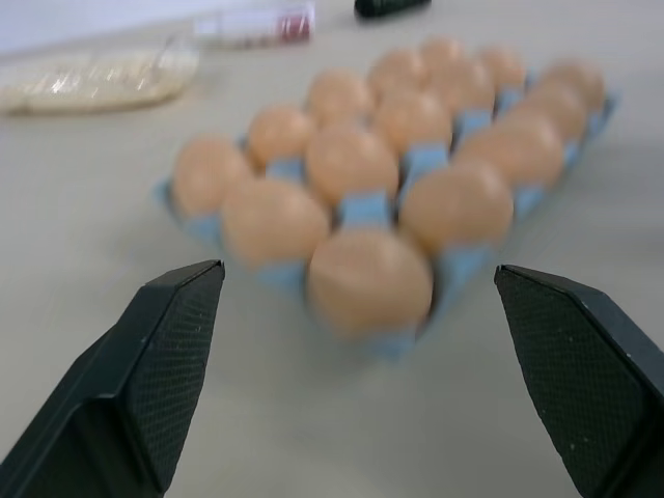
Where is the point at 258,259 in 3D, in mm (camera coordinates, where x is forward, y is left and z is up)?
(157, 28, -4)

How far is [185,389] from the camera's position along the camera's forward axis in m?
0.076

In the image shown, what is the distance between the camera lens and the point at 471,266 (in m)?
0.143

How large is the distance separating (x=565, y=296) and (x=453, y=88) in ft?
0.650

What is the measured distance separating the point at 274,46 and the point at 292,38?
25mm

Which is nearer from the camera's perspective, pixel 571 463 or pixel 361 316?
pixel 571 463

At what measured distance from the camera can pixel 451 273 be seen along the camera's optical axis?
0.142 m

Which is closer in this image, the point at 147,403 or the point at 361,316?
the point at 147,403

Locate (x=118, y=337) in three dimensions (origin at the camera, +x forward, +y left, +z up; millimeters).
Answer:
(64, 33, -14)

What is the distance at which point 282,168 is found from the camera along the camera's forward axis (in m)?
0.195

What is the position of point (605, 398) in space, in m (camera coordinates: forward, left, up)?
(0.064, -0.043, -0.024)

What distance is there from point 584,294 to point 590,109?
0.212 meters

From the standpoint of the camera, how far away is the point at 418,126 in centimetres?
20.1

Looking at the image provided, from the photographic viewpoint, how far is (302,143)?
200 mm

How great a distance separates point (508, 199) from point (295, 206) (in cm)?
8.1

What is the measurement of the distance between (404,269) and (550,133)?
0.360ft

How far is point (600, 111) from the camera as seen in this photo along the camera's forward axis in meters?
0.235

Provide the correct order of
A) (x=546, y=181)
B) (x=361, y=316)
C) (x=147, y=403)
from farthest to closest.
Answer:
(x=546, y=181) > (x=361, y=316) > (x=147, y=403)

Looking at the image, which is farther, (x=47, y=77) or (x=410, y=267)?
(x=47, y=77)

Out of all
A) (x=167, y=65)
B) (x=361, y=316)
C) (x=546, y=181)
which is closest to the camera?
(x=361, y=316)

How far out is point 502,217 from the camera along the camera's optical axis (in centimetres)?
15.0

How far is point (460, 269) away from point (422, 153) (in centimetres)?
7.5

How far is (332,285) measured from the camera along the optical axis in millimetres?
134
